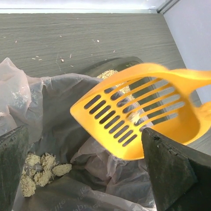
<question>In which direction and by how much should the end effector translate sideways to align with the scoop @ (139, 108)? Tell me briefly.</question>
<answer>Just about 5.1 cm to the right.</answer>
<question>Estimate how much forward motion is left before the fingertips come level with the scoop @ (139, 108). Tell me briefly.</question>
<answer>Around 3.2 cm forward.</answer>
